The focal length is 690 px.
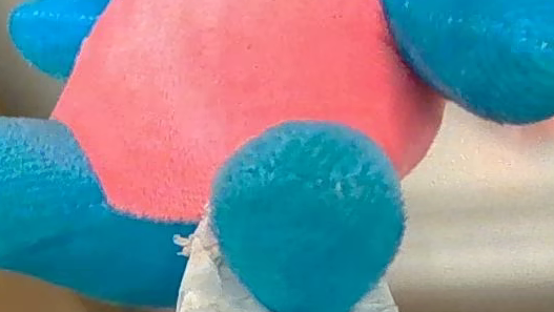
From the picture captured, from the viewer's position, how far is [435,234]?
2.499 feet

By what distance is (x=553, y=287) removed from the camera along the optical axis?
76.5cm

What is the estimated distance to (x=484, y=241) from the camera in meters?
0.753

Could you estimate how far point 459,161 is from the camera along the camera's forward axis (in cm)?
80.9

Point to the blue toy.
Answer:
[271,40]

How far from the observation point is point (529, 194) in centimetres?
78.0
